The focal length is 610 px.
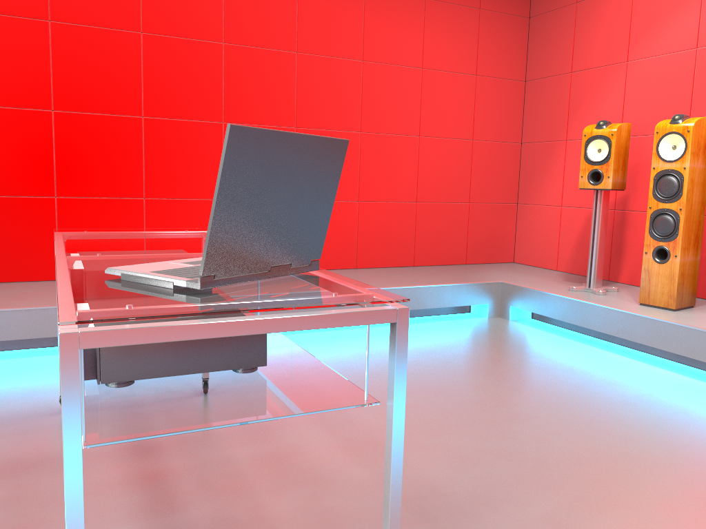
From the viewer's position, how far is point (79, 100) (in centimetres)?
360

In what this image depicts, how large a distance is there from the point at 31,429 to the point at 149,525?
83 centimetres

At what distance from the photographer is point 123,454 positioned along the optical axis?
1965mm

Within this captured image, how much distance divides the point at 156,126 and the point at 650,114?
317 cm

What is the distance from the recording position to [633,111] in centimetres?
410

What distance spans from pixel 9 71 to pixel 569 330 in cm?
364

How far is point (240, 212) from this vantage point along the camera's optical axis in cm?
107

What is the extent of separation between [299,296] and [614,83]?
3924mm

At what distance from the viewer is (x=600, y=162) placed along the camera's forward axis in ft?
12.1

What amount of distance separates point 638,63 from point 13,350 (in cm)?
412

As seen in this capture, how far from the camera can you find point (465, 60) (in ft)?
15.5

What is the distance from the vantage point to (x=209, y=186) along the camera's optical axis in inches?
157

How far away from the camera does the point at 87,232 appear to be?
2.11 metres

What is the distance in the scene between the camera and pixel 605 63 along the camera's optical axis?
429 cm

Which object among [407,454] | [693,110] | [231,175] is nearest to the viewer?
[231,175]

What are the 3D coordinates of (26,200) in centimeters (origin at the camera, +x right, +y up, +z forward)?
(-190, 37, 355)

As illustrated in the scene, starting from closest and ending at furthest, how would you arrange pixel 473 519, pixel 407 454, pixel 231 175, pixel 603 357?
pixel 231 175, pixel 473 519, pixel 407 454, pixel 603 357

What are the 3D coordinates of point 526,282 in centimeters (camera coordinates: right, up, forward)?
(117, -12, 414)

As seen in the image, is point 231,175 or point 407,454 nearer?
point 231,175

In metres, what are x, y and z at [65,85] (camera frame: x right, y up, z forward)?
(-1.67, 1.05, 3.56)

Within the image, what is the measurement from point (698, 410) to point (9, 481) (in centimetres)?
252

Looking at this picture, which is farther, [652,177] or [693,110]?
[693,110]

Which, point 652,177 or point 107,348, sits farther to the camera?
point 652,177
